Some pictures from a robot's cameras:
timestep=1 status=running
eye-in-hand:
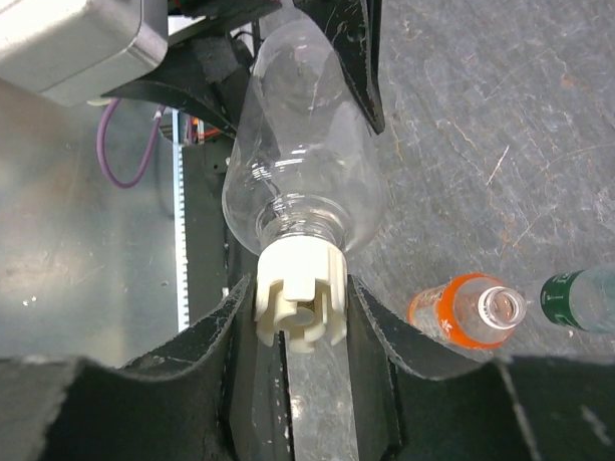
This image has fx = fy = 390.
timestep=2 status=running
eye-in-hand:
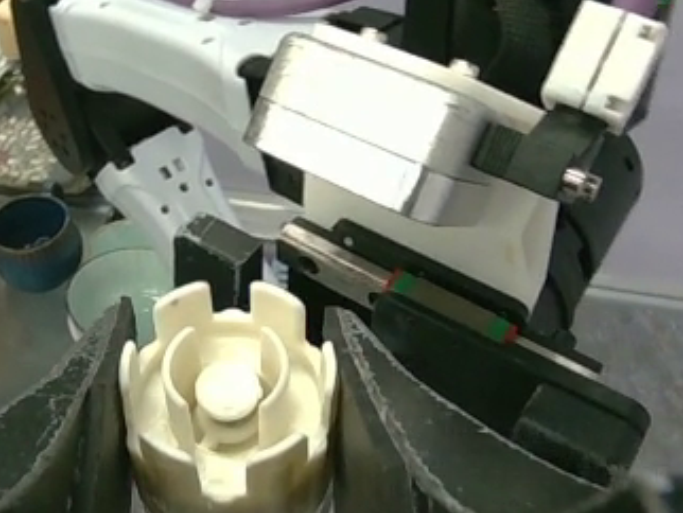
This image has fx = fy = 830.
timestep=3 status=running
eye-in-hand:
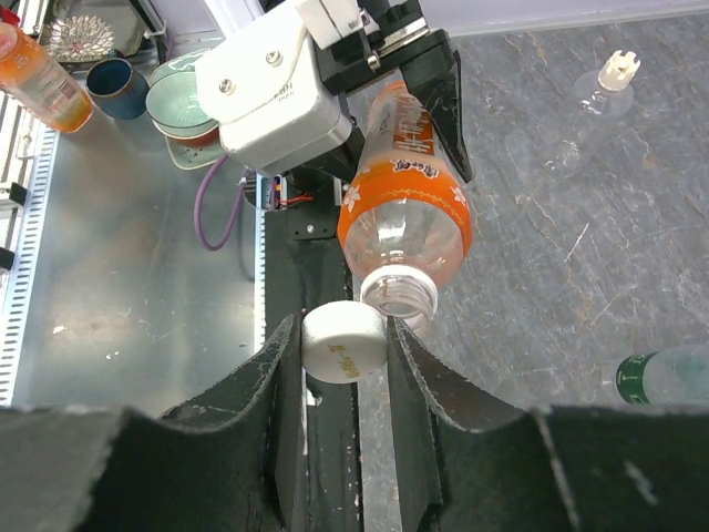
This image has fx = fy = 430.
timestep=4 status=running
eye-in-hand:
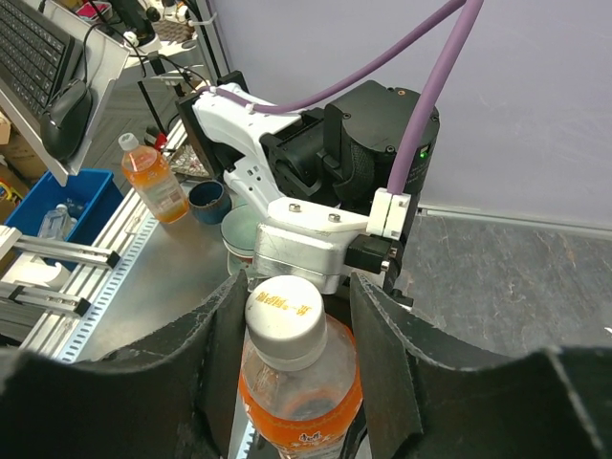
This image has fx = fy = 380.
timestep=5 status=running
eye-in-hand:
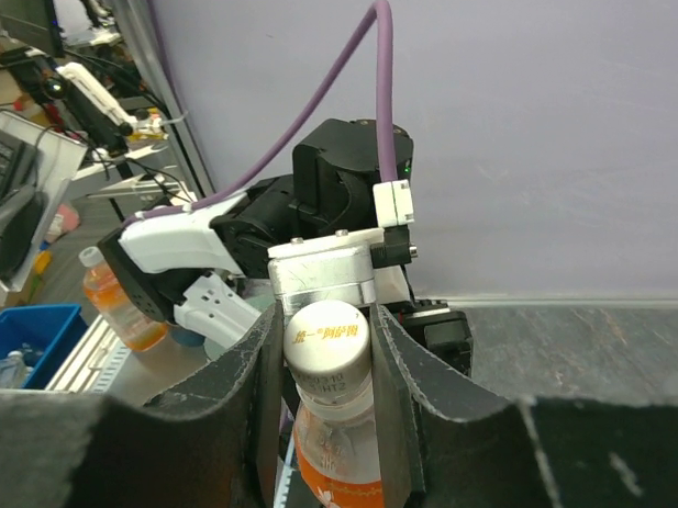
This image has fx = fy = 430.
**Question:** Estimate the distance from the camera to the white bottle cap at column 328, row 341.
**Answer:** 134 millimeters

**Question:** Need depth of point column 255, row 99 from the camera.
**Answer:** 613 millimeters

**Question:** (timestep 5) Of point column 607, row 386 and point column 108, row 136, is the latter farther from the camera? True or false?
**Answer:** True

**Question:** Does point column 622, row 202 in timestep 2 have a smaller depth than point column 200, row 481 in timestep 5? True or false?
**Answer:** False

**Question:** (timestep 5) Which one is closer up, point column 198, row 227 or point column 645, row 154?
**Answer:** Point column 198, row 227

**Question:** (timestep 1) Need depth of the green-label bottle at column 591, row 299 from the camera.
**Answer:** 357 millimeters

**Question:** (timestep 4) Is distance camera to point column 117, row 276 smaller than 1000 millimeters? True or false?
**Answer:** True

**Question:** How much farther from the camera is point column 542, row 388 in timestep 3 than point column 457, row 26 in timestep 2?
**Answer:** 311 millimeters

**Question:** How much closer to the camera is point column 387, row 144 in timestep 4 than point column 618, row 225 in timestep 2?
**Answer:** 60 millimeters

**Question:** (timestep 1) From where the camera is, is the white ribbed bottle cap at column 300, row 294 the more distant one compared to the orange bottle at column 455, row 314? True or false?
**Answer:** False

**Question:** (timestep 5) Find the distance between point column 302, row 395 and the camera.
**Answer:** 144 millimeters

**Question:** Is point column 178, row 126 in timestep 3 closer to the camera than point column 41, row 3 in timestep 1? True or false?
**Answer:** False

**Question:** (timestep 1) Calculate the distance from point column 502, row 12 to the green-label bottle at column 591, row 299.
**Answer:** 463 millimeters

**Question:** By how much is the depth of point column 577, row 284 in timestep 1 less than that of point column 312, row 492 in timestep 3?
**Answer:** 141 millimeters

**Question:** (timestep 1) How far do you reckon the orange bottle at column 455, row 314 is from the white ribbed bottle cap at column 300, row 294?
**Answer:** 241 millimeters

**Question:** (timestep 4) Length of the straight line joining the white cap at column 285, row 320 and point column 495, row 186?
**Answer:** 709 millimeters

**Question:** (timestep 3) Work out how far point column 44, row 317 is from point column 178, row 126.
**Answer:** 335 millimeters

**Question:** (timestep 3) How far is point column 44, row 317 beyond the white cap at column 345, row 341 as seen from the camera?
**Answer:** 483 millimeters

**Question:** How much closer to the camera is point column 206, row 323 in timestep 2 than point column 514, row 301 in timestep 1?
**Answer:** 161 millimeters

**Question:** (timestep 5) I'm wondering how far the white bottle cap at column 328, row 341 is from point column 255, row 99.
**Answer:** 552 millimeters

